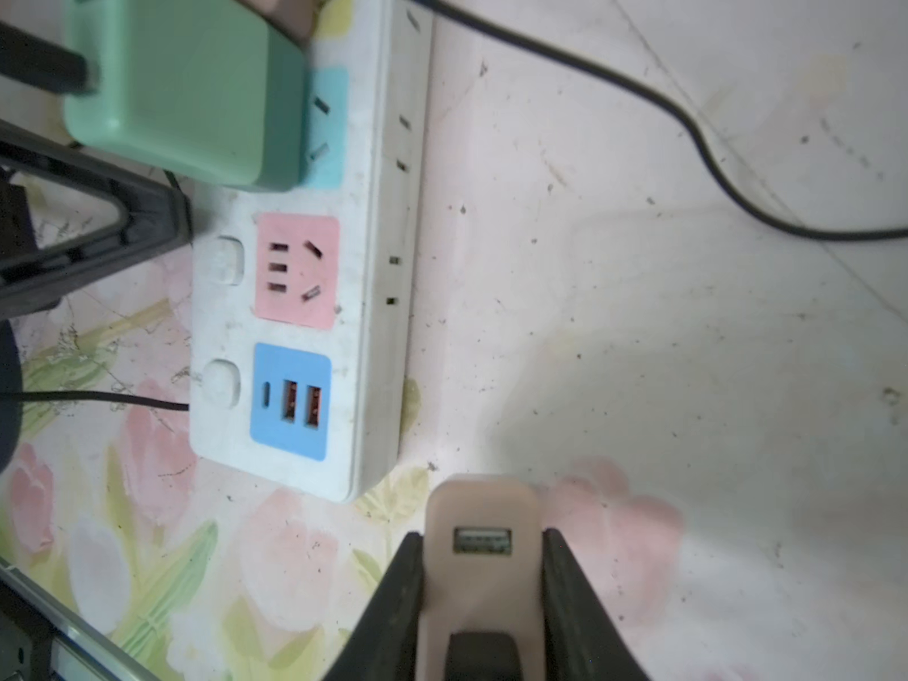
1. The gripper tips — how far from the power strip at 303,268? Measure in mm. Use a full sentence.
The Euclidean distance from the gripper fingertips to the power strip at 303,268 is 97 millimeters.
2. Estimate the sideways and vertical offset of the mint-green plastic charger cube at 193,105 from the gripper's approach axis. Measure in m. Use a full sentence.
The in-plane displacement from the gripper axis to the mint-green plastic charger cube at 193,105 amounts to 0.069 meters left and 0.093 meters up.
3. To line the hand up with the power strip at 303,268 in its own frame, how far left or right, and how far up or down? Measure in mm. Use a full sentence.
To center the power strip at 303,268 on the tool axis, the gripper moves 59 millimeters left and 50 millimeters up.
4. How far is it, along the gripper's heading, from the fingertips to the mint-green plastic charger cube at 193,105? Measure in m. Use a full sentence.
Along the tool axis, the mint-green plastic charger cube at 193,105 sits beyond the tool tip by 0.042 meters.
